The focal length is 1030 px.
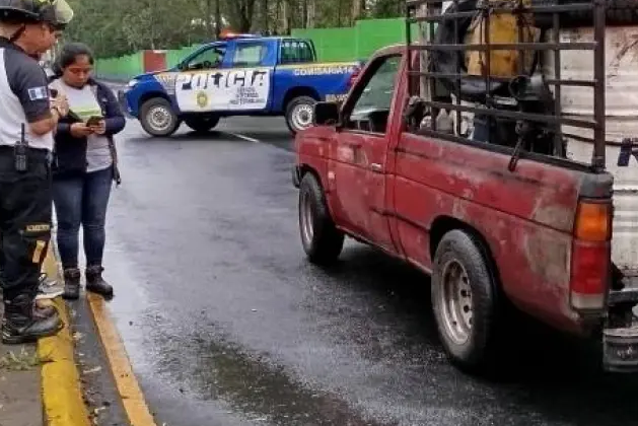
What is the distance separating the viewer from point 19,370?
5219 mm

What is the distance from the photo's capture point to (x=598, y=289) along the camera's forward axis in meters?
4.10

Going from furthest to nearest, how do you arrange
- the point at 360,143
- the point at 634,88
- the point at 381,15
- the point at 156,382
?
1. the point at 381,15
2. the point at 360,143
3. the point at 156,382
4. the point at 634,88

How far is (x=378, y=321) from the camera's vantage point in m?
6.33

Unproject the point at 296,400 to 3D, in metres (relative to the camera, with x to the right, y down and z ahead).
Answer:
(-0.10, 0.89, 4.97)

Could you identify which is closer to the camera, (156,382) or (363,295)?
(156,382)

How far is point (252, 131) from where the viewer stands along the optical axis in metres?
20.8

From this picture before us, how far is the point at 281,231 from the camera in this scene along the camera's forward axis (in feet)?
30.7

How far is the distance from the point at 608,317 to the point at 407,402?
3.71 feet

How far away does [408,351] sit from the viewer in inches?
224

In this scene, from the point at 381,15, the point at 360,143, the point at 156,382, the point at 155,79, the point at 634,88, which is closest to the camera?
the point at 634,88

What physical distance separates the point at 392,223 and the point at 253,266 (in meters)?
2.09

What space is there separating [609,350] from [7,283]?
317cm

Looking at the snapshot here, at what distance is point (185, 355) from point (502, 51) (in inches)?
93.4

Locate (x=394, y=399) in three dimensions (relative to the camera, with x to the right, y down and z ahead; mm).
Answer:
(359, 886, 4937)

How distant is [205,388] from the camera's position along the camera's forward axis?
5.16 meters

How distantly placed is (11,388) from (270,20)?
167 ft

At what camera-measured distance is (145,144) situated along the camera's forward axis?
1849cm

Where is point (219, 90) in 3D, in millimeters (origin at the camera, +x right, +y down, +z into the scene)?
(-1845, -2280, 19339)

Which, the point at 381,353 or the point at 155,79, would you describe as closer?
the point at 381,353

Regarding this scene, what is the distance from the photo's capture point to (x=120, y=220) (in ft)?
33.2

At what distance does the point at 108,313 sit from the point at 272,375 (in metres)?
1.65

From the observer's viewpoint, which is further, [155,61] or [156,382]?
[155,61]
